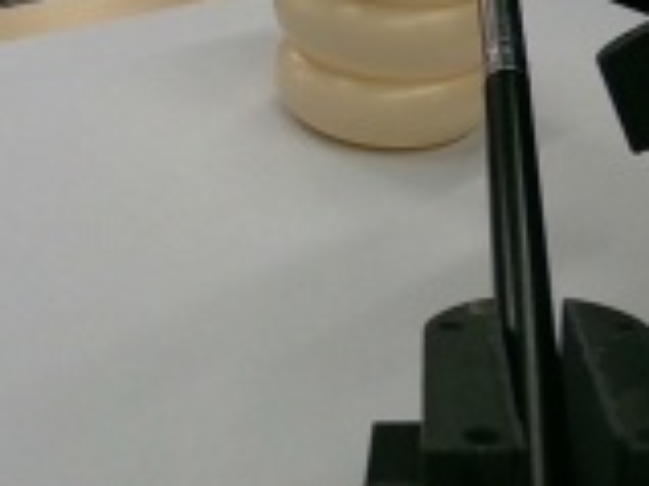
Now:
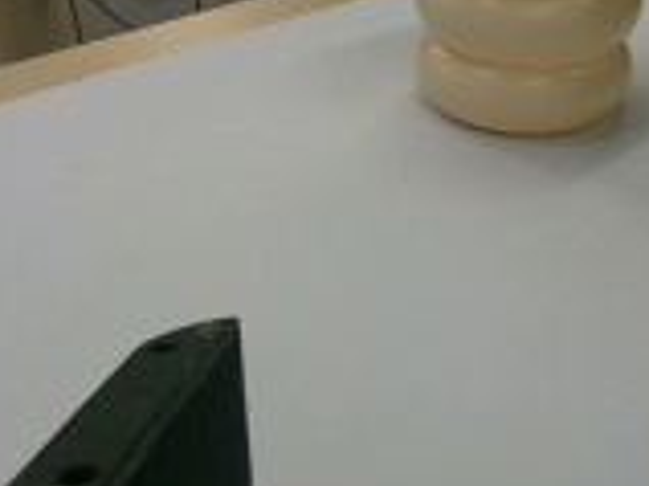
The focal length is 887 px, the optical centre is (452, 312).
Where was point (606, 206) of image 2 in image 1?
[458, 225]
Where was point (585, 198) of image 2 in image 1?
[439, 216]
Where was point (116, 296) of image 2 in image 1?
out of view
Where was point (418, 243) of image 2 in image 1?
[259, 256]
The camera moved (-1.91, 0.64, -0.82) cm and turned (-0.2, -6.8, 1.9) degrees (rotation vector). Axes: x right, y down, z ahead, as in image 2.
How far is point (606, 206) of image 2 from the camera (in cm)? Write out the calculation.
In image 1: (458, 225)
Lens distortion: small
Without the rotation = (458, 225) rotated by (0.2, 6.8, -1.9) degrees = (561, 219)
Shift in x = 561 - 606 = -45 px
Pixels from centre = 561 - 452 = 109 px
Depth = (focal length · move right - pixels from centre · move ahead) / shift = (887 · (-1.91) - 109 · (-0.82)) / (-45) = (-1694.17 - (-89.38)) / (-45) = -1604.79 / (-45) = 35.7 cm
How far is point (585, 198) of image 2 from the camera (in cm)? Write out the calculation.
In image 1: (439, 216)
Lens distortion: small
Without the rotation = (439, 216) rotated by (0.2, 6.8, -1.9) degrees = (541, 211)
Shift in x = 541 - 585 = -44 px
Pixels from centre = 541 - 452 = 89 px
Depth = (focal length · move right - pixels from centre · move ahead) / shift = (887 · (-1.91) - 89 · (-0.82)) / (-44) = (-1694.17 - (-72.98)) / (-44) = -1621.19 / (-44) = 36.8 cm
